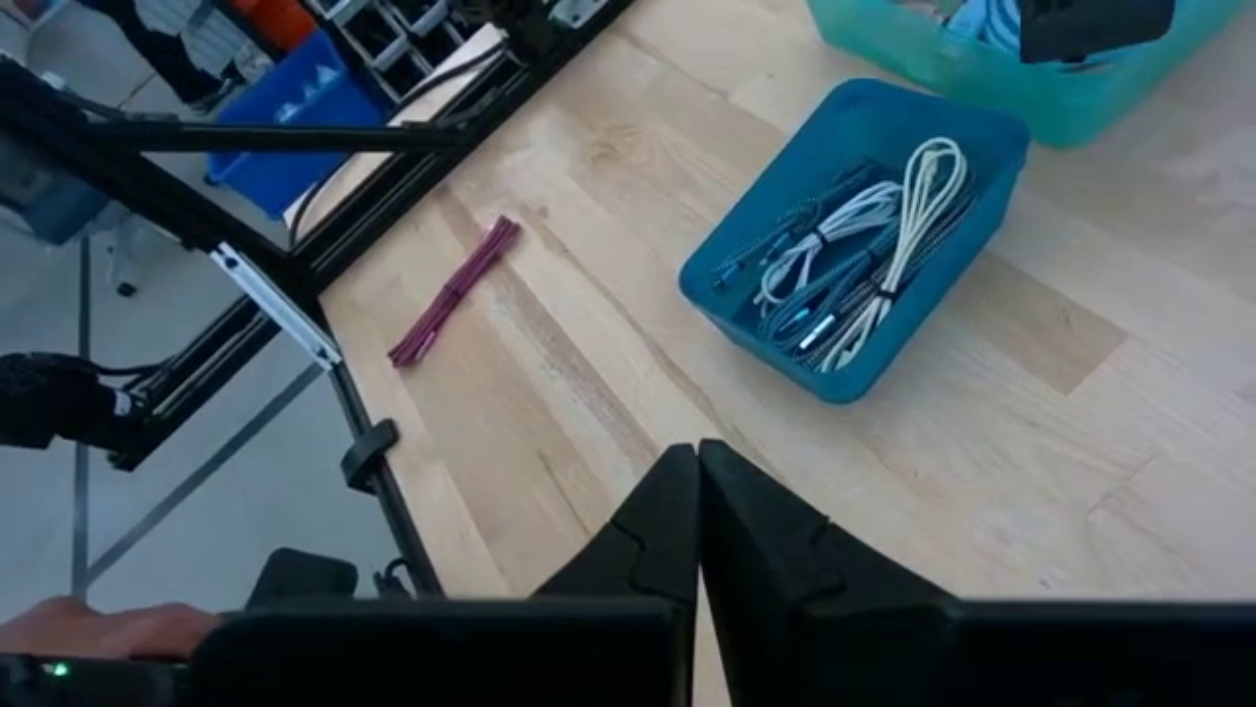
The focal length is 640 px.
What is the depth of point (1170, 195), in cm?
36.2
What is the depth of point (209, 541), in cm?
191.8
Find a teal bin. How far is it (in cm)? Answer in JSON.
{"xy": [1070, 101], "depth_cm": 36.8}
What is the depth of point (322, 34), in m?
2.161
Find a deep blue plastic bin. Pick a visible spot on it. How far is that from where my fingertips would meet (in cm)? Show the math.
Where the fingertips would meet: pixel (689, 465), depth ≈ 10.9 cm
Deep blue plastic bin: pixel (874, 118), depth ≈ 43.0 cm
Forward = object depth - fingertip depth = 43.0 - 10.9 = 32.1 cm
Right of the fingertips ≈ 15.7 cm
Down from the fingertips ≈ -18.0 cm
Total distance = √(forward² + right² + down²) = √(32.1² + 15.7² + (-18.0)²) = 40.0 cm
